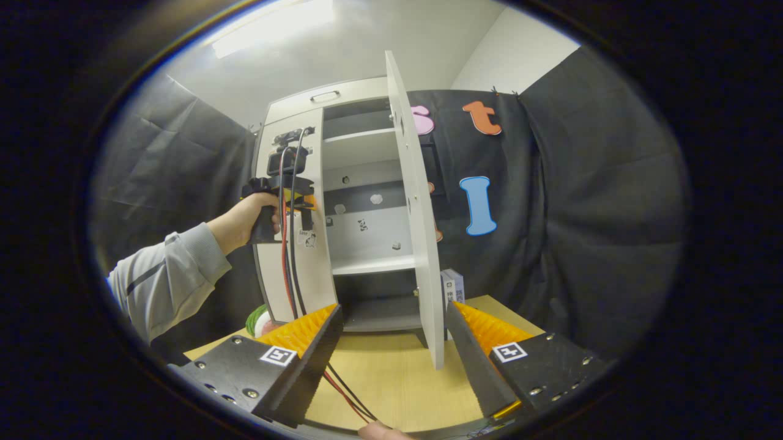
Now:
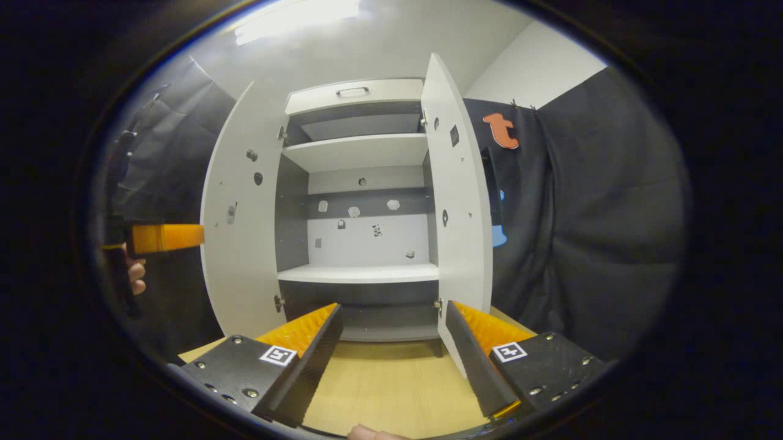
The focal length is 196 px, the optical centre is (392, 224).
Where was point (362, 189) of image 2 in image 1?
[346, 186]
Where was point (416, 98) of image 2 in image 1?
[383, 95]
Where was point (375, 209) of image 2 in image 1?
[360, 205]
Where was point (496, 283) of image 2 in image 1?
[488, 271]
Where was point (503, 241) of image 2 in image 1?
[493, 228]
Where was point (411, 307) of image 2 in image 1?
[402, 299]
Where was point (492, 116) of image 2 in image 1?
[472, 104]
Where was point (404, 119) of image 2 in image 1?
[375, 116]
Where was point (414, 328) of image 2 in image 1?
[403, 318]
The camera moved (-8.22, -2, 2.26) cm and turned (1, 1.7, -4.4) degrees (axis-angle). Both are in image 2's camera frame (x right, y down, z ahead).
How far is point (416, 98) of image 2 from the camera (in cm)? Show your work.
Match in image 1: (383, 95)
Lens distortion: too large to triangulate
Depth by eye: about 52.5 cm
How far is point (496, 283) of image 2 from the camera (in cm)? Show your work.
Match in image 1: (488, 271)
Lens distortion: too large to triangulate
Depth by eye: about 78.8 cm
